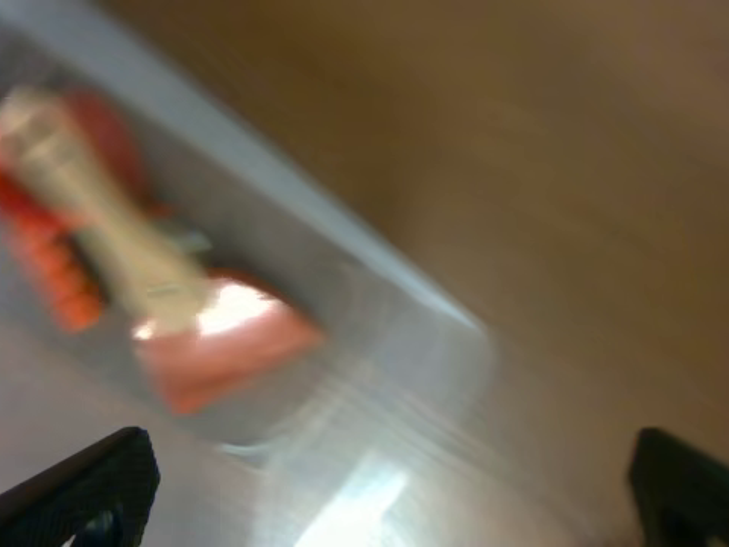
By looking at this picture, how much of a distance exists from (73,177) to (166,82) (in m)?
0.066

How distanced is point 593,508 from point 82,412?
1.108 ft

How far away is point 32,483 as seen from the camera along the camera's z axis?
0.240 ft

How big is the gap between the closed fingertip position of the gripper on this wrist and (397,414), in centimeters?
22.0

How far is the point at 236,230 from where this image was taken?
274 millimetres

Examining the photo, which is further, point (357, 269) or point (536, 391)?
point (536, 391)

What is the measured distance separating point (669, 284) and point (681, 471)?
0.891 ft

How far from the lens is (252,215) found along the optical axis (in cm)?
27.3

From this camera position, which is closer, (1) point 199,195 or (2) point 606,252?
(1) point 199,195

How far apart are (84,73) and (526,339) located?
28.4 centimetres

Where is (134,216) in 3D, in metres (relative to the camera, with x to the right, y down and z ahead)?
(-0.112, -0.028, 0.246)

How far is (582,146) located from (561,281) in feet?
0.265

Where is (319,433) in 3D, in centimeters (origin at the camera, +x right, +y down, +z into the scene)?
(-2.7, 9.9, 30.6)

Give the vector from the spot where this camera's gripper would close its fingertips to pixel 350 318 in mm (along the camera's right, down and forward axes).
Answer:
(-12, -8, 196)

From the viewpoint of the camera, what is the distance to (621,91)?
27.3 cm

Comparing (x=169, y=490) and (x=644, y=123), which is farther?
(x=169, y=490)

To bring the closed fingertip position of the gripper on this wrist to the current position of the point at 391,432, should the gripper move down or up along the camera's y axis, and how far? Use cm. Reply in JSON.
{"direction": "down", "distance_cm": 6.5}

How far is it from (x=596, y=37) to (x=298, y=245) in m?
0.202

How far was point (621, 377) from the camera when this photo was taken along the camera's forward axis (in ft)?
1.036

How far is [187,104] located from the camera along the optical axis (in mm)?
257

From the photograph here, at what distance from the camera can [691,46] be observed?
270 millimetres

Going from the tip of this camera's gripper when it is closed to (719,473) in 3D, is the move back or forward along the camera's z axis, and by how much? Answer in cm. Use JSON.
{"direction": "back", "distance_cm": 2.7}

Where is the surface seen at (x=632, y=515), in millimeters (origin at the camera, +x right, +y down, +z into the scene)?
(192, 174, 342)

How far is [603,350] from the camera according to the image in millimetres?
310

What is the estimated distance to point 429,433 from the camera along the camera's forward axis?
313mm
